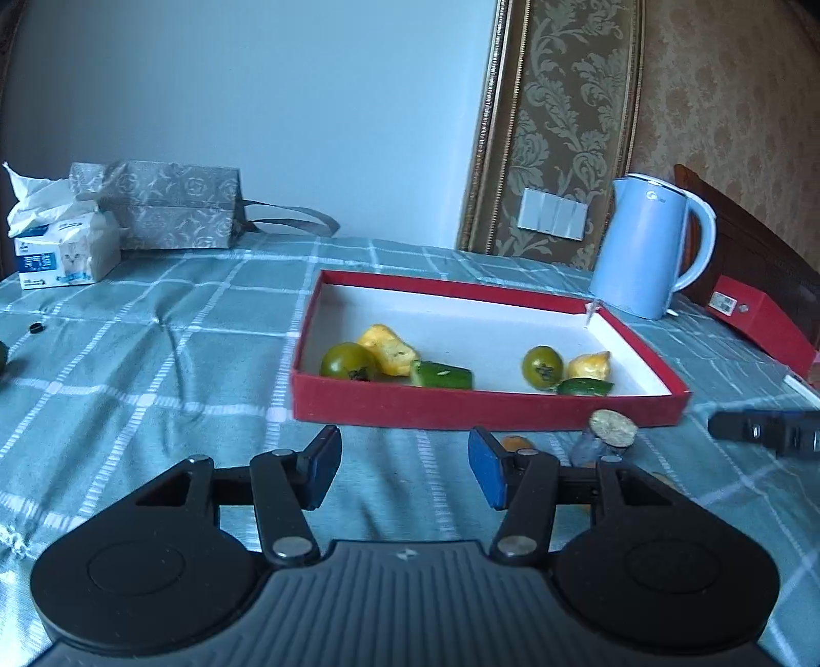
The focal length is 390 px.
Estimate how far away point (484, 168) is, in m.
0.697
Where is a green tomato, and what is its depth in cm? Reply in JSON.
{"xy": [349, 362], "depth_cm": 23.2}
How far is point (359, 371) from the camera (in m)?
0.231
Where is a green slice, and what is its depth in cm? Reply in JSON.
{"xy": [441, 375], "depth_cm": 22.8}
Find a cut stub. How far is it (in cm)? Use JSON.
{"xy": [610, 431], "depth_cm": 20.7}
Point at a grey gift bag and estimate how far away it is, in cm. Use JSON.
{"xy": [164, 206], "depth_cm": 43.7}
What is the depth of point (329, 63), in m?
0.604
